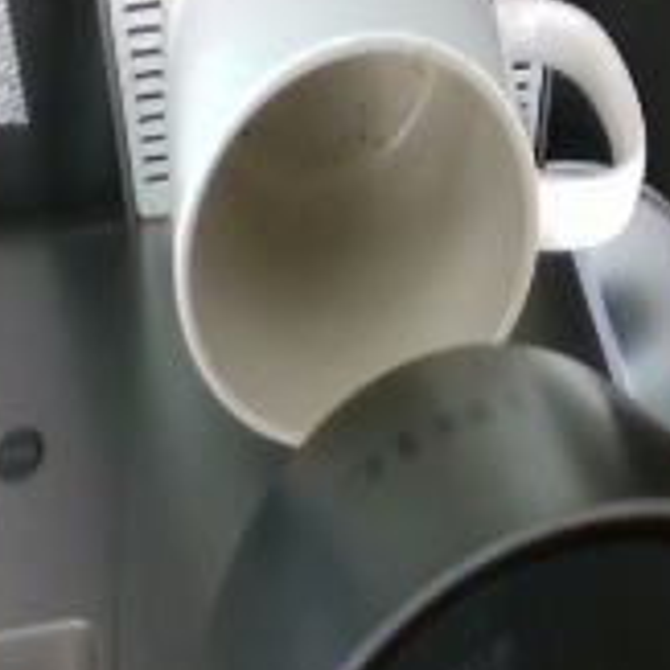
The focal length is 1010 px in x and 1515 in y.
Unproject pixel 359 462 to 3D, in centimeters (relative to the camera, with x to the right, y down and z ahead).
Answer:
(0.4, 1.2, 14.4)

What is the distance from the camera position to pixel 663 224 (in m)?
0.38

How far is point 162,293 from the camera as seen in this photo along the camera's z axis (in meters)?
0.34

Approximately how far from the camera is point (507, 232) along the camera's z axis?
276 mm

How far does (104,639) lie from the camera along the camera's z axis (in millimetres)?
272

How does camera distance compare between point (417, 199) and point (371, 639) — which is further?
point (417, 199)

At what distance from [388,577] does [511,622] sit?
0.048 ft

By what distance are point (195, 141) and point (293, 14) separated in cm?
3.2

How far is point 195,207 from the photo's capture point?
0.802 feet

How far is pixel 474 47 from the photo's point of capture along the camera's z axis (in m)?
0.24

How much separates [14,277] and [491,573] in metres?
0.27

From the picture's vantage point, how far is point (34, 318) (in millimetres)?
335

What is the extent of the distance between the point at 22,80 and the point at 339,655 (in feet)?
0.90

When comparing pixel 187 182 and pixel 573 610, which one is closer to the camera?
pixel 573 610

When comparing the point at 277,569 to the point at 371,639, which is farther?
the point at 277,569

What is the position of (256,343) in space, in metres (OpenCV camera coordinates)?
(-0.023, 0.002, 0.293)

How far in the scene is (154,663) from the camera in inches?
10.45
